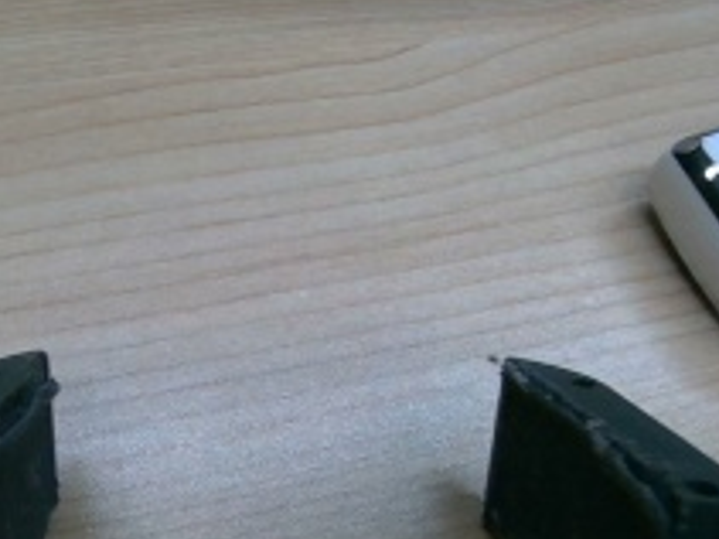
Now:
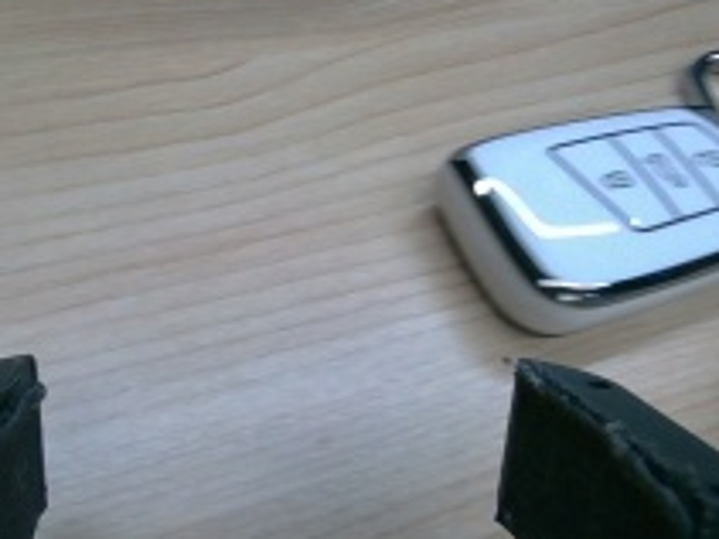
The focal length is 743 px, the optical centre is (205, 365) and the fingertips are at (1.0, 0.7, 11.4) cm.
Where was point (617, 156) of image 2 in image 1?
out of view
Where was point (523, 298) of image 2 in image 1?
out of view
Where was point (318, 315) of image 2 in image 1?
[515, 320]
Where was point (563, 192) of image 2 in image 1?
out of view
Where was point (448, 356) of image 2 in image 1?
[668, 373]
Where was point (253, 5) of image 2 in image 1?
out of view
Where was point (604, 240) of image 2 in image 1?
out of view
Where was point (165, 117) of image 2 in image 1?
[336, 101]
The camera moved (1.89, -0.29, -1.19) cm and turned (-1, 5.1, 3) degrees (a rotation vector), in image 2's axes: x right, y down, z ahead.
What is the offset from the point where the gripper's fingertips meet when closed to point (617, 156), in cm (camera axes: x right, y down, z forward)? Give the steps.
Same point in image 1: out of view, so can't triangulate
Depth by eye ≈ 14.1 cm
Right of the camera = (x - centre x) × depth / focal length = (617 - 205) × 14.1 / 743 = 7.8 cm
Down from the camera = (y - centre y) × depth / focal length = (156 - 365) × 14.1 / 743 = -4.0 cm
From the fingertips = (right, down, depth) - fingertips = (7.8, -4.0, 14.1) - (1.0, 0.7, 11.4) = (6.8, -4.7, 2.7) cm
Is that point where the fingertips would close? no
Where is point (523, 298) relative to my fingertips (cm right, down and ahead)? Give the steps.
Same point in image 1: out of view, so can't triangulate
Depth by eye ≈ 13.4 cm
Right of the camera = (x - centre x) × depth / focal length = (523 - 205) × 13.4 / 743 = 5.7 cm
Down from the camera = (y - centre y) × depth / focal length = (298 - 365) × 13.4 / 743 = -1.2 cm
From the fingertips = (right, down, depth) - fingertips = (5.7, -1.2, 13.4) - (1.0, 0.7, 11.4) = (4.7, -1.9, 2.0) cm
Is that point where the fingertips would close? no
